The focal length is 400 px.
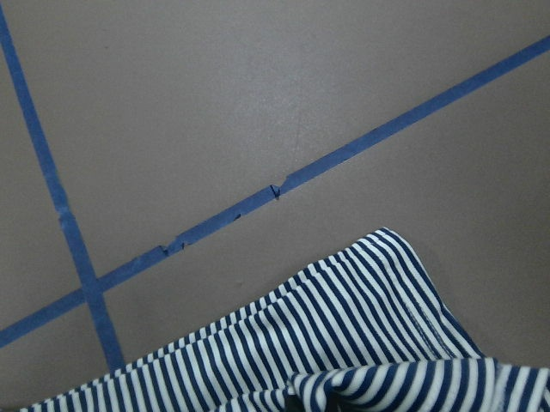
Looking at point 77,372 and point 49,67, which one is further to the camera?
point 49,67

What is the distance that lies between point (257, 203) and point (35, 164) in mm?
165

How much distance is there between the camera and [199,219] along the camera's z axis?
0.250 meters

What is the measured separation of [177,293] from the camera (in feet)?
0.761

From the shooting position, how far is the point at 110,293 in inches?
9.31

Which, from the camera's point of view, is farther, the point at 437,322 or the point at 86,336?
the point at 86,336

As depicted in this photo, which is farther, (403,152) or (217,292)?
(403,152)

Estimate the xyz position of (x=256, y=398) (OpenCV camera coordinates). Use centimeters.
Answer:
(-1.0, 9.7, 19.8)

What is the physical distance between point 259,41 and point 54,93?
16.4 centimetres

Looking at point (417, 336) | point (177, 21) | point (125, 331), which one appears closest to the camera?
point (417, 336)

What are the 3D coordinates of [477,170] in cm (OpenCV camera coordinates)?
(12.4, -2.1, 24.4)

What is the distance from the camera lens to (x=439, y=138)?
0.256m

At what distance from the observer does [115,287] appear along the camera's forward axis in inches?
9.36

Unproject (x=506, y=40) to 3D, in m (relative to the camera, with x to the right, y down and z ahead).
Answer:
(0.165, -0.118, 0.283)

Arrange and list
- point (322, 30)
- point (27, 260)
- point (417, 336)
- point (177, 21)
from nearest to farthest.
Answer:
point (417, 336) < point (27, 260) < point (322, 30) < point (177, 21)

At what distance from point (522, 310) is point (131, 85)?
11.66 inches

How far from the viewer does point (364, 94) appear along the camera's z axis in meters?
0.277

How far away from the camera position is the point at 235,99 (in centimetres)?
28.7

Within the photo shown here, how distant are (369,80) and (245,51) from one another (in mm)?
97

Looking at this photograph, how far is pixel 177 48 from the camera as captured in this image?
31.4 cm

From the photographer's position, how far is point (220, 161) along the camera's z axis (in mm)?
266

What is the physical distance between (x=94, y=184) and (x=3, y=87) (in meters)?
0.133
